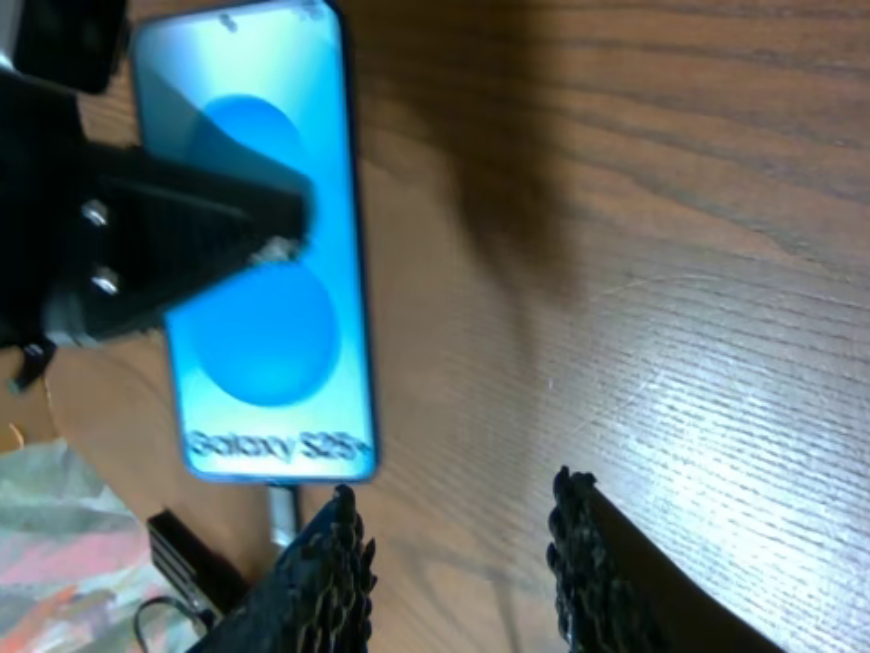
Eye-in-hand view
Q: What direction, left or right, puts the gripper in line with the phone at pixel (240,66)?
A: To grasp the phone at pixel (240,66), the jaws have to slide left.
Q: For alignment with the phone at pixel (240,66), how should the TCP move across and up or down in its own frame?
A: The in-plane displacement from the gripper axis to the phone at pixel (240,66) amounts to 6.2 cm left and 6.8 cm up.
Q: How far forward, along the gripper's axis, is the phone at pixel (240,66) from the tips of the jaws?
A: The phone at pixel (240,66) lies ahead of the gripper tips, along the gripper axis, by 12.7 cm.
